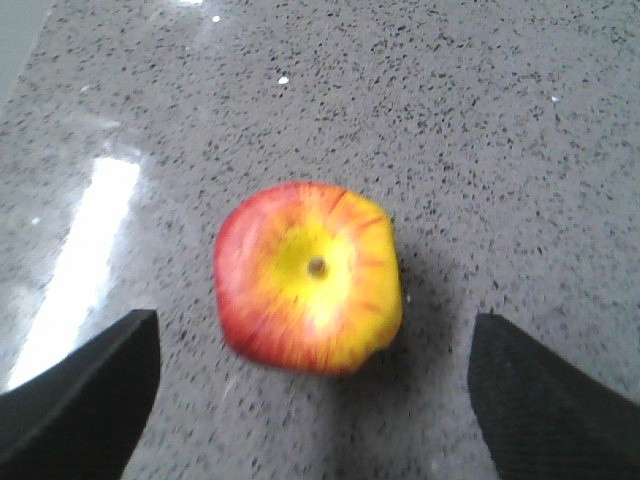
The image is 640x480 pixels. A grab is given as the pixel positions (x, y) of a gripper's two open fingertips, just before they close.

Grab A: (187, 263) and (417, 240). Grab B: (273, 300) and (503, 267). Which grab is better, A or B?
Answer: A

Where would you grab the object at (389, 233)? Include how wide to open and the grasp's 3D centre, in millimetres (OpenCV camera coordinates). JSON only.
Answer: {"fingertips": [[195, 291], [416, 282]], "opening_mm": 82, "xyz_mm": [-5, 24, 184]}

